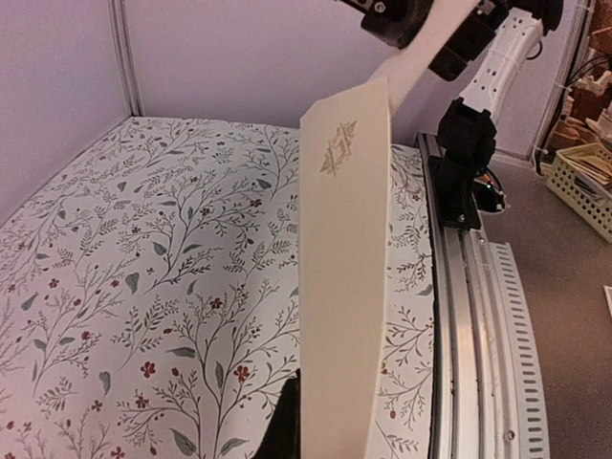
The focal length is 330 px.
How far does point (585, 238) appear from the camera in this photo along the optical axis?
439 mm

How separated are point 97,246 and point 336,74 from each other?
0.554 metres

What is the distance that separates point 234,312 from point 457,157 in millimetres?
378

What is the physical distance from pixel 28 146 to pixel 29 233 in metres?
0.203

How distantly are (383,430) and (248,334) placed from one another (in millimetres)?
164

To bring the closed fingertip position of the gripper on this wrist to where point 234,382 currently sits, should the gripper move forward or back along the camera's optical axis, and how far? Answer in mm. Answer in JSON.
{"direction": "forward", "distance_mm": 185}

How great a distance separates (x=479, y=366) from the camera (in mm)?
292

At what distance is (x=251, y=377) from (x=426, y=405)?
0.551 feet

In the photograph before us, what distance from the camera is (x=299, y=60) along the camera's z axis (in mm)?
632

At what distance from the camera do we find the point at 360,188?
0.272 ft

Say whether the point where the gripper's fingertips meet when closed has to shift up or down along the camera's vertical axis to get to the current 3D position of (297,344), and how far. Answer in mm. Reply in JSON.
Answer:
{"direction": "down", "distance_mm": 68}

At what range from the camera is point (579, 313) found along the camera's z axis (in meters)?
0.327

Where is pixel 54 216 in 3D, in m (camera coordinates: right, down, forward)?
(-0.420, -0.014, 0.440)

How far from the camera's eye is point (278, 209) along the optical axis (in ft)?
1.528

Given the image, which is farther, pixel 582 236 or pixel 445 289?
pixel 582 236

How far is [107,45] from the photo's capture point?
61.5cm

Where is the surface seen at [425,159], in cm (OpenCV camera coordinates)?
(23.6, -12.8, 59.5)

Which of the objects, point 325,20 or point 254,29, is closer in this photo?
point 325,20

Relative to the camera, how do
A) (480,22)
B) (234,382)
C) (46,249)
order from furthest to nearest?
(46,249) → (234,382) → (480,22)

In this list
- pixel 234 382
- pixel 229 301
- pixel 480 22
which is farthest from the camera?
pixel 229 301

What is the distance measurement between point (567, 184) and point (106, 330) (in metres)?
0.796

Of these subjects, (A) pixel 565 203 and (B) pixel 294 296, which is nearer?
(B) pixel 294 296

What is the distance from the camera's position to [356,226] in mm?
83

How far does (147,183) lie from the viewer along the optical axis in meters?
0.510

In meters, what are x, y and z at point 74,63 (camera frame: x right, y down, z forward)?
(-0.503, -0.354, 0.533)

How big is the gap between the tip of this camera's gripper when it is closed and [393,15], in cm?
17.9

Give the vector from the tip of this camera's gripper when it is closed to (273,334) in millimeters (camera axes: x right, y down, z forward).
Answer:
(-30, 60, 227)
